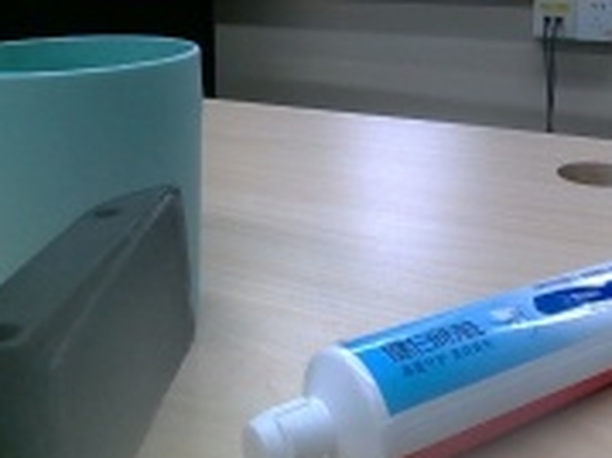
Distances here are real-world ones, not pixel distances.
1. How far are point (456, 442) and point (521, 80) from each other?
1369 mm
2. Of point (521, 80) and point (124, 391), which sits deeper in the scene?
point (521, 80)
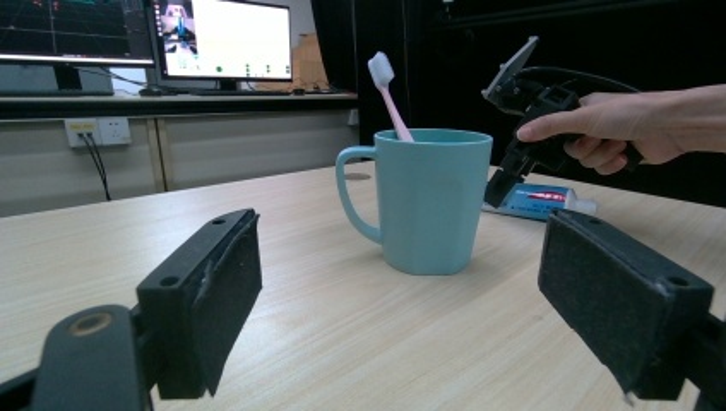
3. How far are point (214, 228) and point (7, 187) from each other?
1410 mm
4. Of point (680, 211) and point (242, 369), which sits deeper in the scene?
point (680, 211)
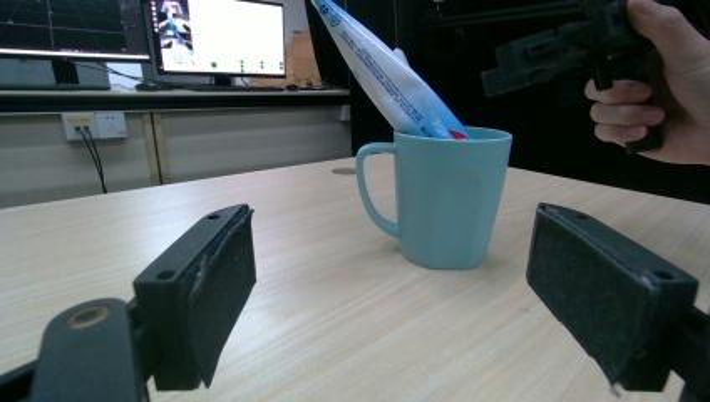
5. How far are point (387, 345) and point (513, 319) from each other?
83 mm
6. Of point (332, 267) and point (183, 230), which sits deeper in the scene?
point (183, 230)
